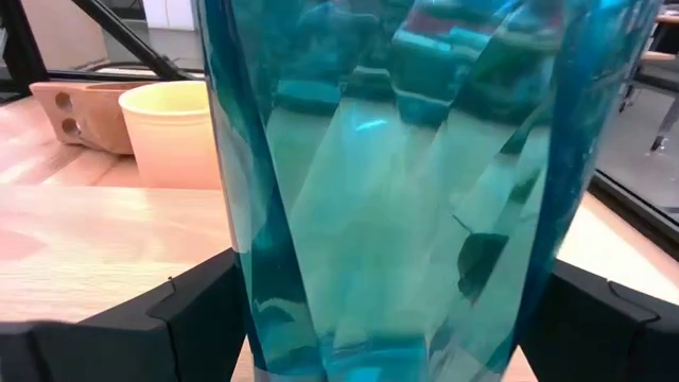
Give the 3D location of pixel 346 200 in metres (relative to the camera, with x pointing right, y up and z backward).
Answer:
(0.001, -0.001, -0.061)

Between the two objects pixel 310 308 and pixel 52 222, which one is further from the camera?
pixel 52 222

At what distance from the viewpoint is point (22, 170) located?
32.6 cm

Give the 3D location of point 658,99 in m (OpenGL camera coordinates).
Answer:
(2.922, 0.859, -3.140)

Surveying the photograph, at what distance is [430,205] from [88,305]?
0.158 meters

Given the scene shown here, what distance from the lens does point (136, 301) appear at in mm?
65

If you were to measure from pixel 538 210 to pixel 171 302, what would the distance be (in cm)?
7.0

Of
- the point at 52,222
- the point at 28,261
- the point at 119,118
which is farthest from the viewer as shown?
the point at 119,118

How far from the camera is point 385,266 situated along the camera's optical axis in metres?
0.066

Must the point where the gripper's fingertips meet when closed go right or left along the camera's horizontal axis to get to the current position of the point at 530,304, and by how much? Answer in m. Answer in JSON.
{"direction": "right", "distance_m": 0.029}

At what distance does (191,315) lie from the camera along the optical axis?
65 mm

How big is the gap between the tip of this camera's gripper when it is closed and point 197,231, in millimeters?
125

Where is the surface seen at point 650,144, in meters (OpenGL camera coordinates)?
(2.649, 0.407, -2.913)

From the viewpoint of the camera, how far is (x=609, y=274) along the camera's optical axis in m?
0.250

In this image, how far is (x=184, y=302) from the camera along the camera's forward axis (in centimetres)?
6.4

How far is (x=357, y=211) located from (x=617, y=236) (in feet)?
1.083

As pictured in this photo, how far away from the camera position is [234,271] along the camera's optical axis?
82 mm

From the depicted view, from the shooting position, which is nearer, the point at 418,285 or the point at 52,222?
the point at 418,285

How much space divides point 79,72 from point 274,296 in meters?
0.683

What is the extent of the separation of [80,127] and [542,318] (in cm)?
44.3

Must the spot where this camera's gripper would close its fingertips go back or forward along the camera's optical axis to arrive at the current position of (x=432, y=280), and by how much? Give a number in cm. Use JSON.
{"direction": "back", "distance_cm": 4.2}

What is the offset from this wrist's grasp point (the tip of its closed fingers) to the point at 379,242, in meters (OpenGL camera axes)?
(-0.004, 0.009, 0.045)

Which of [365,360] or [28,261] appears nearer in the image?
[365,360]

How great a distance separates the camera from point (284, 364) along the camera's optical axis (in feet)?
0.251

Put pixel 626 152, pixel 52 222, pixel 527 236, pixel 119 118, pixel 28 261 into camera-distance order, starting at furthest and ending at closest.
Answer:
pixel 626 152 → pixel 119 118 → pixel 52 222 → pixel 28 261 → pixel 527 236

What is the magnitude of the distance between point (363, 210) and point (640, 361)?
0.053 meters

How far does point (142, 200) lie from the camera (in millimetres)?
218
